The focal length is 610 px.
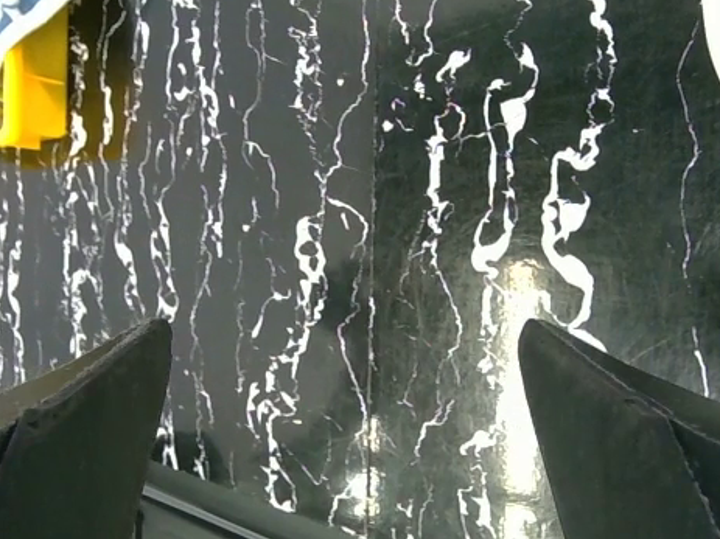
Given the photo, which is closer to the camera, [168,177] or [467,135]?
[467,135]

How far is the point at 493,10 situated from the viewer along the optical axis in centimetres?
32.4

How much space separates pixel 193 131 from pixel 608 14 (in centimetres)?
31.2

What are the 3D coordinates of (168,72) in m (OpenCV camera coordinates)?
(-0.157, -0.162, 0.493)

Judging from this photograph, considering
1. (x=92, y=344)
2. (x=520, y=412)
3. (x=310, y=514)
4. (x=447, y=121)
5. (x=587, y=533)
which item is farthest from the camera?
(x=92, y=344)

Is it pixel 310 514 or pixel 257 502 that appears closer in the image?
pixel 310 514

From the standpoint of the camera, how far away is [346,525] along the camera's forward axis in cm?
39.3

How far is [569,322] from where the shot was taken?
305 mm

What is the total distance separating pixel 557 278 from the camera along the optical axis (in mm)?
308

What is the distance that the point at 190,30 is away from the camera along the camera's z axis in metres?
0.475

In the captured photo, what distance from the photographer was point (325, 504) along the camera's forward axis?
0.403 metres

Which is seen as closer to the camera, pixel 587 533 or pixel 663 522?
pixel 663 522

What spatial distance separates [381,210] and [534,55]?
0.401 ft

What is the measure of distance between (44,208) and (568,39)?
1.767 feet

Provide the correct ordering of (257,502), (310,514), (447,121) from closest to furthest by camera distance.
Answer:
(447,121), (310,514), (257,502)

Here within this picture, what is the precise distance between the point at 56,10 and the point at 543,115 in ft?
1.476

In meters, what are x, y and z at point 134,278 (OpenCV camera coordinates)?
(-0.196, 0.008, 0.527)

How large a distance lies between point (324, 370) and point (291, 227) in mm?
98

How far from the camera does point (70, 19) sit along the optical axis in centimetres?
58.5

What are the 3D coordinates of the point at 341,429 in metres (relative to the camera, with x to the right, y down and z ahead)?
(-0.012, 0.103, 0.394)

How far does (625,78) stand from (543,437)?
21.6 cm

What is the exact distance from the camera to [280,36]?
417mm

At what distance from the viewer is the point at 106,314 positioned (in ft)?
1.822
